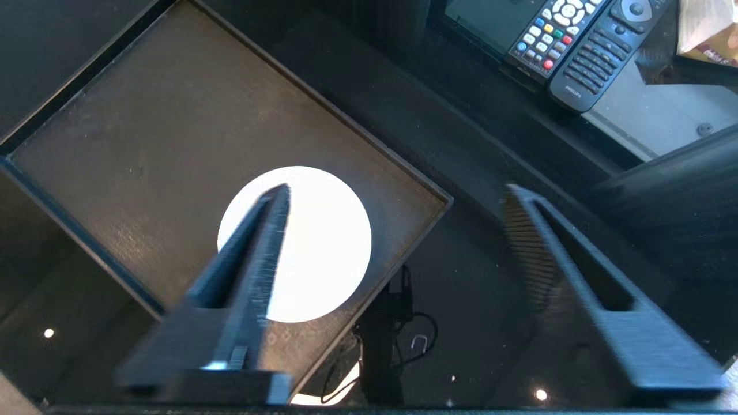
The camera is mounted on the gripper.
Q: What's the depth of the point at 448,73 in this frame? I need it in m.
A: 0.374 m.
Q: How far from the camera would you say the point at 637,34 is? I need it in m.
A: 0.370 m.
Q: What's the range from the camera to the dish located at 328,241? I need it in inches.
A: 12.0 in.
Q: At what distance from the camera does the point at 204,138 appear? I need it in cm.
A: 36.0 cm.
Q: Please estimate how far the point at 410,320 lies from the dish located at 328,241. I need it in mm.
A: 102 mm.
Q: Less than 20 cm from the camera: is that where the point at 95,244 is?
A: No.
